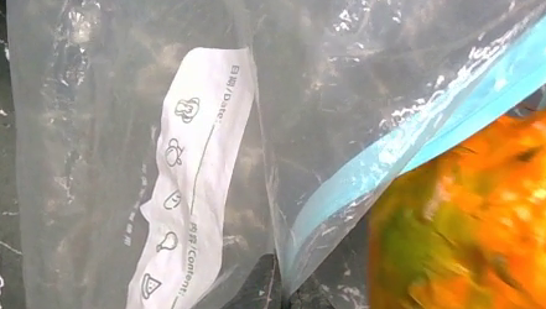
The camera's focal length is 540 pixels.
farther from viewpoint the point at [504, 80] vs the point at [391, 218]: the point at [391, 218]
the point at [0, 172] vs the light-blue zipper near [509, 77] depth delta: 17.5 centimeters
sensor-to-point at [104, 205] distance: 30.5 centimeters
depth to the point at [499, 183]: 13.1 centimeters
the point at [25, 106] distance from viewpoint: 31.4 centimeters
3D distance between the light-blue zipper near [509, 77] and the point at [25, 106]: 27.2 centimeters
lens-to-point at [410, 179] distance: 14.9 centimeters
